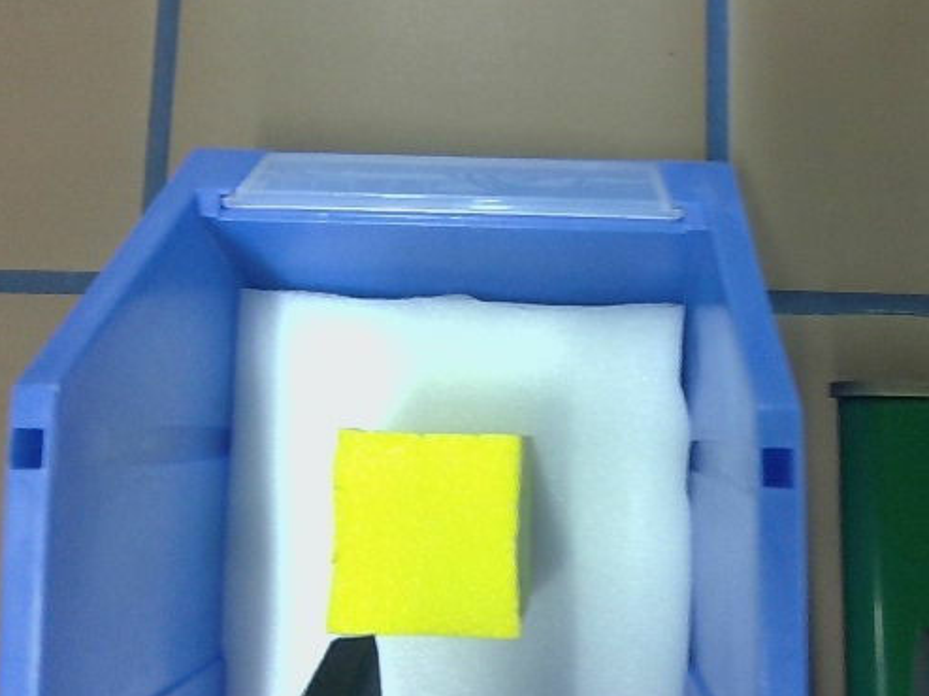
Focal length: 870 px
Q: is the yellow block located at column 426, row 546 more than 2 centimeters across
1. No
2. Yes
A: 2
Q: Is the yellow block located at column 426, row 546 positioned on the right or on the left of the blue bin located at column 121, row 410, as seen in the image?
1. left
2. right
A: 2
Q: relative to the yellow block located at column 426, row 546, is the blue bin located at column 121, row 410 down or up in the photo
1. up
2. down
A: 1
